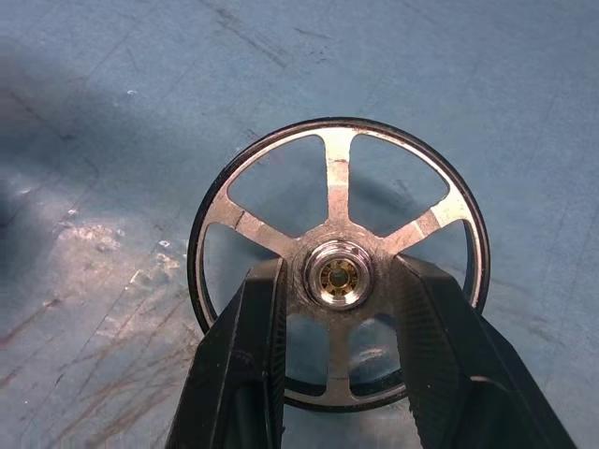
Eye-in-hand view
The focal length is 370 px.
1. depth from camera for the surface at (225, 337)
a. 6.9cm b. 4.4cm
a.
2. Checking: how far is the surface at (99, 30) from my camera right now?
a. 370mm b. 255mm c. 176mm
c.
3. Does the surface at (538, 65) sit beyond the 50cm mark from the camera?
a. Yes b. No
b.
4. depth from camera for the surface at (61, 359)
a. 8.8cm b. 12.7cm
b.
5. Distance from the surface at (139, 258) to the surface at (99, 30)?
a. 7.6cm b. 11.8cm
b.
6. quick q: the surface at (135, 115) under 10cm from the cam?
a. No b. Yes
a.
